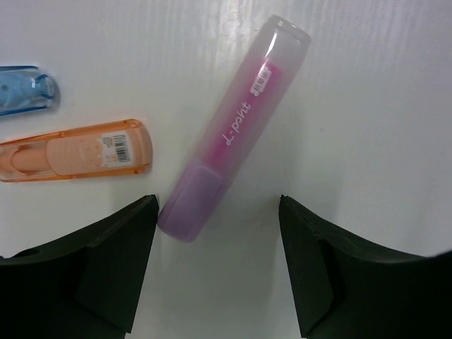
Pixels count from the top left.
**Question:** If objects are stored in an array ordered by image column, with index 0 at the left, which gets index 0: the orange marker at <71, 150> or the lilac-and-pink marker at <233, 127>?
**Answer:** The orange marker

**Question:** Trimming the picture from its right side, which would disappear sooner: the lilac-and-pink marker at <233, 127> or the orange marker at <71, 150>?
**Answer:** The lilac-and-pink marker

